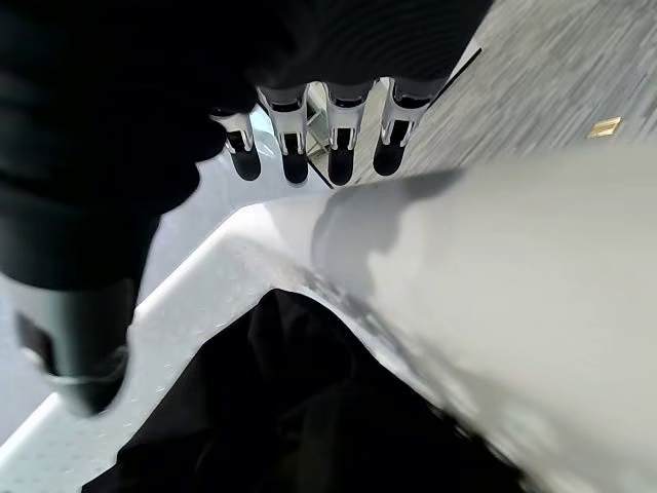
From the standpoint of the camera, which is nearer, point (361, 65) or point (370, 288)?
point (361, 65)

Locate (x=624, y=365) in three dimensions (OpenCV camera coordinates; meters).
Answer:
(0.079, 0.026, 0.081)

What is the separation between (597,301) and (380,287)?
74 millimetres

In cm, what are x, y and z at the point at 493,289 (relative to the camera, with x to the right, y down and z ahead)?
(6.0, 0.9, 10.7)

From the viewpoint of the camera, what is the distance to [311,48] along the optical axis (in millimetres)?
63

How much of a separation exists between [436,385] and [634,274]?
2.89 inches

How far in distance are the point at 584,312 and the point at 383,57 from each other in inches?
3.41

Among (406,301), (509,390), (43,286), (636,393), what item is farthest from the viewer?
(406,301)

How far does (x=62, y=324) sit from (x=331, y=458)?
0.329 feet

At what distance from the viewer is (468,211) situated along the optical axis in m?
0.120

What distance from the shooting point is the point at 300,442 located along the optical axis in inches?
5.18

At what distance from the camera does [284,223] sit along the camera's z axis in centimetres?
16.8

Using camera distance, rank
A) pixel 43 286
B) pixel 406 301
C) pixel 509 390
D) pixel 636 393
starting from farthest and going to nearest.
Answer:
1. pixel 406 301
2. pixel 509 390
3. pixel 636 393
4. pixel 43 286

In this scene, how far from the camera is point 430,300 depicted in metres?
0.128

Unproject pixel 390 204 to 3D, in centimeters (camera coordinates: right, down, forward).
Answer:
(3.5, -2.5, 14.5)

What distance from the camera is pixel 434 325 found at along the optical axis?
12.8 centimetres

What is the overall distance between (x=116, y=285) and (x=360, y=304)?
10.9cm

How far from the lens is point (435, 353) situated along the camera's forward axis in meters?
0.130

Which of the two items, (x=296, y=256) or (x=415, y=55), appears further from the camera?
(x=296, y=256)

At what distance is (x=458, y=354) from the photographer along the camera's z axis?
121 millimetres

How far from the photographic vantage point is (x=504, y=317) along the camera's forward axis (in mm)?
106

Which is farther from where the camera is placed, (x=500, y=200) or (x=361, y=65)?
(x=500, y=200)
